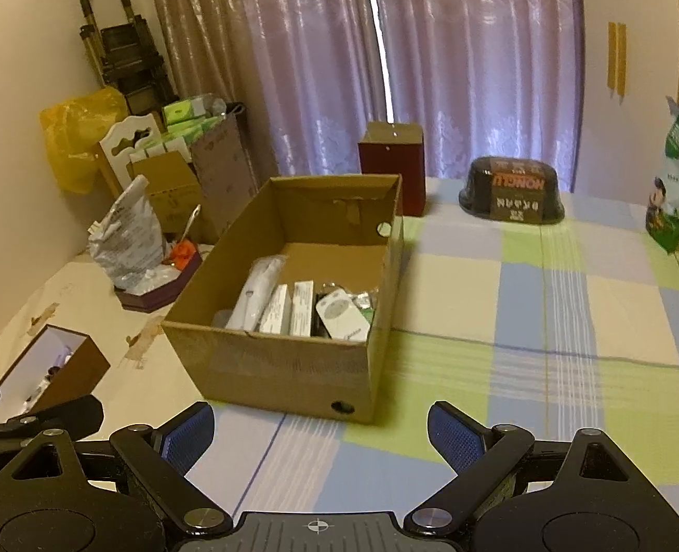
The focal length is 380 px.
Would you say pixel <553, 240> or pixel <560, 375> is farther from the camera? Pixel <553, 240>
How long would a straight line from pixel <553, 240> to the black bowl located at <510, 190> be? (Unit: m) 0.115 metres
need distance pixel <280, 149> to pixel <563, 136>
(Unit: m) 1.301 metres
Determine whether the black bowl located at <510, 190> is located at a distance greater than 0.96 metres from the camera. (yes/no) No
